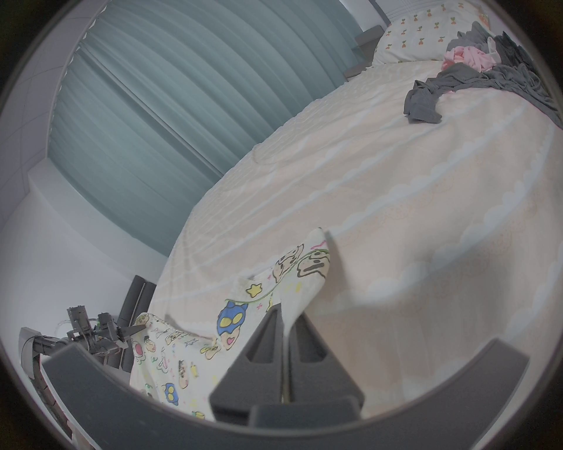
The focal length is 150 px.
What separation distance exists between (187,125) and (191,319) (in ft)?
4.402

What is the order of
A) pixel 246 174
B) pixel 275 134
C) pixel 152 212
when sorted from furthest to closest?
pixel 152 212
pixel 275 134
pixel 246 174

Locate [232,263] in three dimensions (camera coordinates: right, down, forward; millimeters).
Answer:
(-90, 69, 267)

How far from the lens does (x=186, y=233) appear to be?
0.753 meters

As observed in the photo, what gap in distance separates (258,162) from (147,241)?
217.2 centimetres

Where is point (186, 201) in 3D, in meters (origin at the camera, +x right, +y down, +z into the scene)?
(-0.982, -0.247, 1.413)

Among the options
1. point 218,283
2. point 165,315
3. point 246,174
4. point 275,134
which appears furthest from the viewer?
point 275,134

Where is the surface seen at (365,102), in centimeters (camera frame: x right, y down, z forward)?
(22.1, -32.1, 29.7)

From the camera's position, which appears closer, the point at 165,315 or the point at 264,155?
the point at 165,315

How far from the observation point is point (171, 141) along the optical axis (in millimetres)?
1008

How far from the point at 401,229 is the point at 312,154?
0.242 meters

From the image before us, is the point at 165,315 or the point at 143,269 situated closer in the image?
the point at 165,315

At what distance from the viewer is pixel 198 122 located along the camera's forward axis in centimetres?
96.2

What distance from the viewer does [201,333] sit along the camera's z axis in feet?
0.676

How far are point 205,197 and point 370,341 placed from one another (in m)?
1.180

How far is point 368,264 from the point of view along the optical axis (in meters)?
0.117

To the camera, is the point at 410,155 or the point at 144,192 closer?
the point at 410,155

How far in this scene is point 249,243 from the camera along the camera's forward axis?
26.4cm

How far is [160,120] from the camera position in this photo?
2.850ft

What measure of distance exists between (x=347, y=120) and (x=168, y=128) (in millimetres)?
1366

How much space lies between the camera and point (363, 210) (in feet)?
0.494

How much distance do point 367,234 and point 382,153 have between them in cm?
12.9

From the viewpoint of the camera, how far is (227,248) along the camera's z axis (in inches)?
12.32
